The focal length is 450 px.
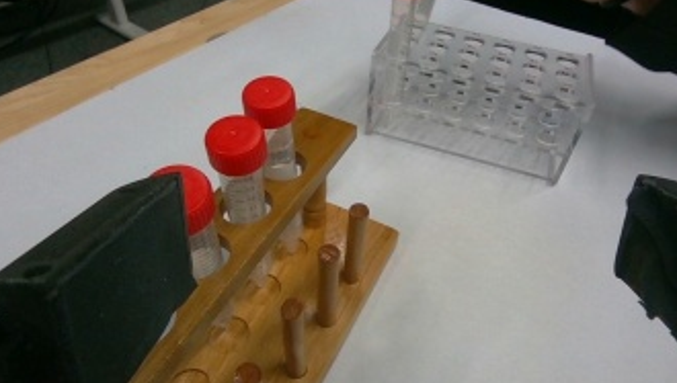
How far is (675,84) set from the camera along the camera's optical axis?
1.430 feet

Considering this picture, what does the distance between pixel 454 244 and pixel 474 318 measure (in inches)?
2.09

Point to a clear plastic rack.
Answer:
[485, 99]

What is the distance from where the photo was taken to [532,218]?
30.7 centimetres

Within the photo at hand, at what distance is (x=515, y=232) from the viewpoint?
298 mm

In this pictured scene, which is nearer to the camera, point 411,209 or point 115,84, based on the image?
point 411,209

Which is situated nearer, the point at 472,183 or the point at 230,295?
the point at 230,295

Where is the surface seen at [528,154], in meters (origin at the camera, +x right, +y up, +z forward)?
(0.142, 0.028, 0.324)

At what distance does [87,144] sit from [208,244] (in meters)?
0.252

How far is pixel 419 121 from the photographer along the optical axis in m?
0.343

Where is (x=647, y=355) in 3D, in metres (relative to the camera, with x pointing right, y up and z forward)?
(0.170, -0.090, 0.238)

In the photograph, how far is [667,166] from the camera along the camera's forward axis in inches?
13.68

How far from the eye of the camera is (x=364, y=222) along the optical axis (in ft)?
0.702

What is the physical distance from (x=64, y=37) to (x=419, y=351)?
75.34 inches

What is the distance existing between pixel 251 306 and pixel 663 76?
47.6 centimetres

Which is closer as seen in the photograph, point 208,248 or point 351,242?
point 208,248

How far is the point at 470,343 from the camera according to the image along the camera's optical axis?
0.243 meters

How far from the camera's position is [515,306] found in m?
0.259
